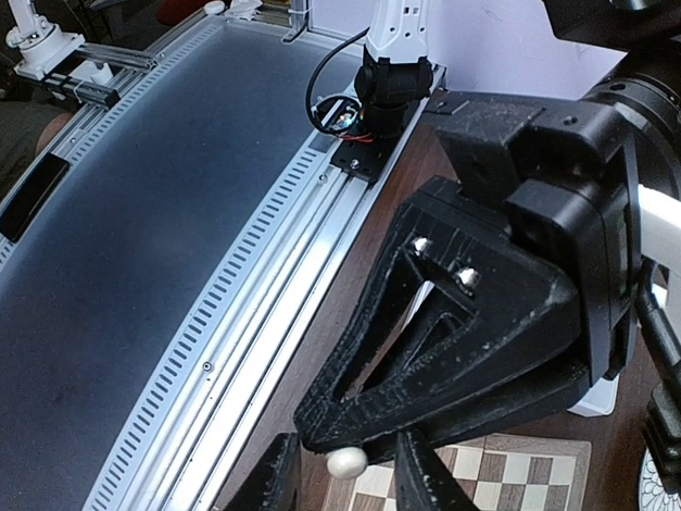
As far as I can tell, pixel x=614, y=33 is 0.098 metres from the camera.
As far as I can tell, pixel x=513, y=436 is 0.324 metres from the camera.
As far as I can tell, pixel x=90, y=287 is 0.397 metres from the camera.
As far as I can tell, pixel x=542, y=29 is 0.445 metres from the camera.
